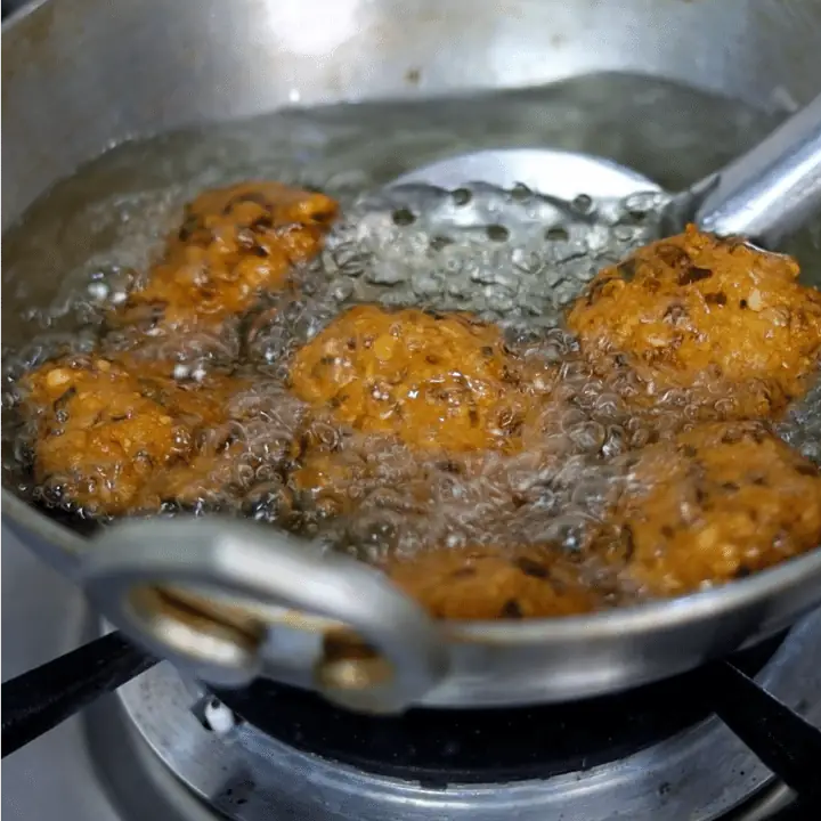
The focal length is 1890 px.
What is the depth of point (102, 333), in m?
0.538
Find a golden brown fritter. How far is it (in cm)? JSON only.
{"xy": [707, 320], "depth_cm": 49.1}
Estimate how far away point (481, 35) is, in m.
0.617
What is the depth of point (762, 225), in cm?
53.6
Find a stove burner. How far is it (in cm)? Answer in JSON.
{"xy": [504, 741], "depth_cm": 43.7}
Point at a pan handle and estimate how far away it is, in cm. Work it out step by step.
Location: (263, 609)
Edge pixels: (88, 557), (445, 665)
Apparent size = sqrt((445 - 88)^2 + (665 - 557)^2) = 373 px
Actual size: about 6.9 cm
Depth = focal length * actual size / apparent size = 1890 * 6.9 / 373 = 35.0 cm
